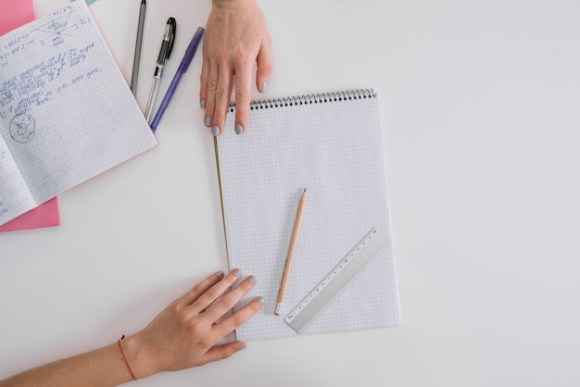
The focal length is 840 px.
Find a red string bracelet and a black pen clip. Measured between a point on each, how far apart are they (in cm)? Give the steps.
Red string bracelet: at (125, 357), depth ~ 105.1 cm
Black pen clip: at (171, 35), depth ~ 106.3 cm
Offset in the image plane ~ 40.7 cm
Depth offset = 106.3 - 105.1 = 1.2 cm
Straight-line distance = sqrt(offset in the image plane**2 + depth offset**2) = sqrt(40.7**2 + 1.2**2) = 40.7 cm
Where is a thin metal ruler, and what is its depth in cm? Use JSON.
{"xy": [336, 280], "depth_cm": 105.7}
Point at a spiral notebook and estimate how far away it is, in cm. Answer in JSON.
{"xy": [328, 216], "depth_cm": 105.9}
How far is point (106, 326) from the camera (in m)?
1.07
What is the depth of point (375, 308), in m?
1.06
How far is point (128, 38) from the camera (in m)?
1.08
